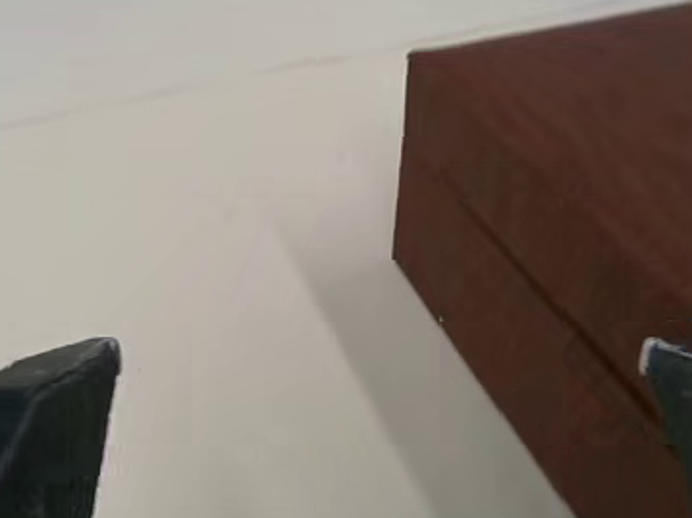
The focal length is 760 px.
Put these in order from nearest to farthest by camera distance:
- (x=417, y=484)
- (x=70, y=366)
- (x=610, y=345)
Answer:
(x=70, y=366)
(x=610, y=345)
(x=417, y=484)

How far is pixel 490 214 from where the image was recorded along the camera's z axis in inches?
7.87

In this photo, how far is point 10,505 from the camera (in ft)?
0.206

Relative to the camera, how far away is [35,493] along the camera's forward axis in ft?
0.224

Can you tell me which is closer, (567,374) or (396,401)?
(567,374)

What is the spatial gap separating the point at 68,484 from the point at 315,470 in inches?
5.27

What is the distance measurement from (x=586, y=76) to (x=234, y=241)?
13.1 centimetres

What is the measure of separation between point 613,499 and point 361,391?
7.6 centimetres

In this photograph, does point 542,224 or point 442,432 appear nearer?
point 542,224

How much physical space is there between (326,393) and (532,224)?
0.266 ft

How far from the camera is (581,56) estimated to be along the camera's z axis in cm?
21.6

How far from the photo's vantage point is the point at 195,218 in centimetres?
28.4

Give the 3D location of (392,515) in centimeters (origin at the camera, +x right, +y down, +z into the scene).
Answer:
(1.2, 6.6, 19.5)

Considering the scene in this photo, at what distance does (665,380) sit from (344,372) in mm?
141

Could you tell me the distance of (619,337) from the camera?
16.0cm

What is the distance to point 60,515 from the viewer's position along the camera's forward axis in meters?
0.074

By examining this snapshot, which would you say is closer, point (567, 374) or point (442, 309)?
point (567, 374)

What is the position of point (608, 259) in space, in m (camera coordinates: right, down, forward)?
(0.053, 0.000, 0.157)

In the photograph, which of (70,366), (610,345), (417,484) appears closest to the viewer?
(70,366)

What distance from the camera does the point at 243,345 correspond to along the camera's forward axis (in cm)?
23.8

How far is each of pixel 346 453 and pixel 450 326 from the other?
5.5 centimetres

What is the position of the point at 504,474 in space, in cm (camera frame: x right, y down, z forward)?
(4.3, 5.8, 20.6)

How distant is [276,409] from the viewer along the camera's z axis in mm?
220
